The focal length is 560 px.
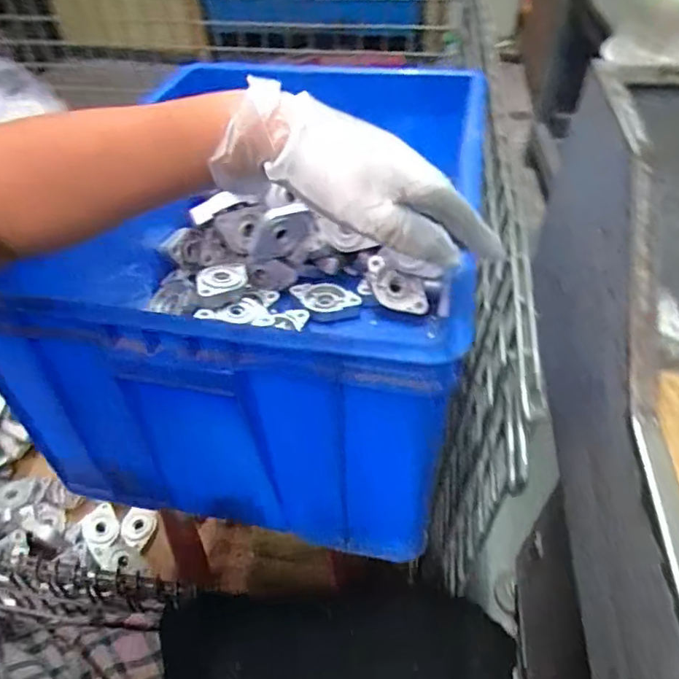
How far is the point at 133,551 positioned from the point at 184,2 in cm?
107.6

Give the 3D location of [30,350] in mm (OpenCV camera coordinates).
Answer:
(-249, 9, 447)

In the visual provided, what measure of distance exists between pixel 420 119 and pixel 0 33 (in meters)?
0.978

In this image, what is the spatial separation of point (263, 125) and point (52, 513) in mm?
1043

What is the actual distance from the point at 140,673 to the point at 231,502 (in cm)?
16.0

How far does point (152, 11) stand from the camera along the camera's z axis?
1120 millimetres

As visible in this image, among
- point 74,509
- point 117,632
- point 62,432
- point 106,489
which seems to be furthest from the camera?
point 74,509

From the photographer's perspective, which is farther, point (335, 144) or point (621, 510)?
point (621, 510)

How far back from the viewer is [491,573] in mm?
1135

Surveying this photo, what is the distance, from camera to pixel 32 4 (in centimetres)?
114.0

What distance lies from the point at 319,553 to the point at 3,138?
0.908 m

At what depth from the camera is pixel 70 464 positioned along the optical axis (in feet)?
1.905

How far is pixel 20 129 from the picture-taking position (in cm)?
33.3

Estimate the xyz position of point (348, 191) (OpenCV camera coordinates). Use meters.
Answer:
(0.005, -0.082, 0.308)

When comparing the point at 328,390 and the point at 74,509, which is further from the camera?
the point at 74,509

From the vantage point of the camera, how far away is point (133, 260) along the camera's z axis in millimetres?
749

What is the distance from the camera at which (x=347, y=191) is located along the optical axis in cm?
30.8

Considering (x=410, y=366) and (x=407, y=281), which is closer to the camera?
(x=410, y=366)

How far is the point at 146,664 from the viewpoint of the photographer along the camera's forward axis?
45.3 centimetres

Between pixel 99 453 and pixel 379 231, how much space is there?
1.268ft

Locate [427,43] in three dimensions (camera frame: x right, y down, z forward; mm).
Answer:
(187, -628, 1180)

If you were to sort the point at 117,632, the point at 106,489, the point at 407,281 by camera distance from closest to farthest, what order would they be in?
the point at 117,632, the point at 106,489, the point at 407,281

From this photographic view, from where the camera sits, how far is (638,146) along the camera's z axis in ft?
1.349
